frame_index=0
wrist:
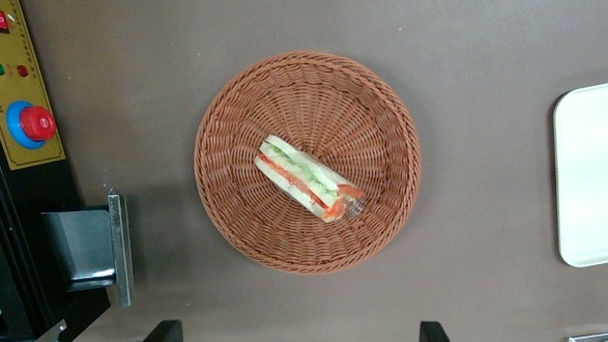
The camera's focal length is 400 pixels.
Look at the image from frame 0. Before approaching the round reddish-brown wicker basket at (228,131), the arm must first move 12.7 centimetres to the left and 8.0 centimetres up.
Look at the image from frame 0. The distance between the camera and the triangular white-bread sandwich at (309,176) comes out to 47.7 centimetres.
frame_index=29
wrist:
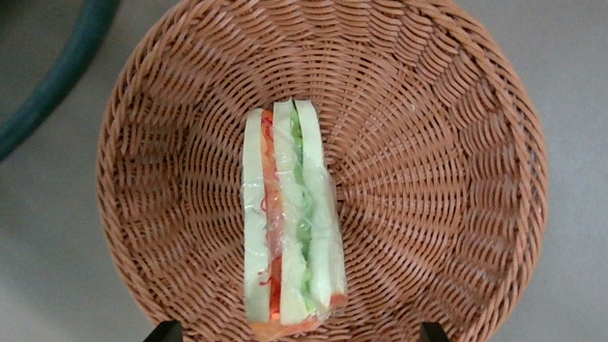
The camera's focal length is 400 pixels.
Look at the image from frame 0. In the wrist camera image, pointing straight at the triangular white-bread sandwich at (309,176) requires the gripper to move up.
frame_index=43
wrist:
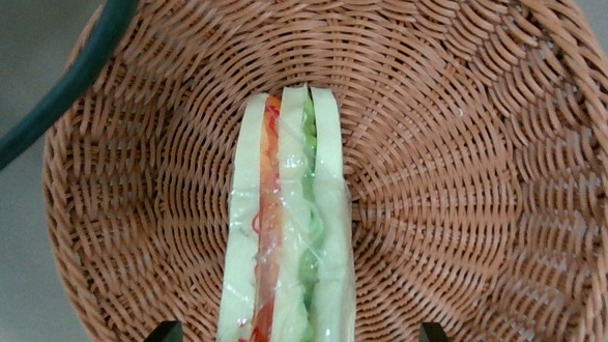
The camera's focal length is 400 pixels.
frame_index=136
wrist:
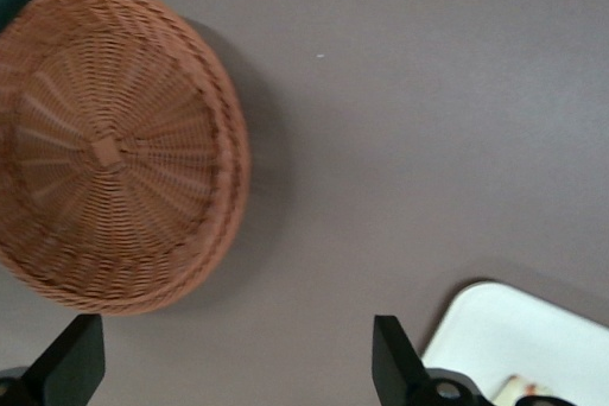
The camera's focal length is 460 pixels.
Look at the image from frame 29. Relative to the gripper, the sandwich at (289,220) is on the left.
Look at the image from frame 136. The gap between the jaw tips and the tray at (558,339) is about 35.5 centimetres.
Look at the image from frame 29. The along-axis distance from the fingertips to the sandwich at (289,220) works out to 5.9 centimetres.
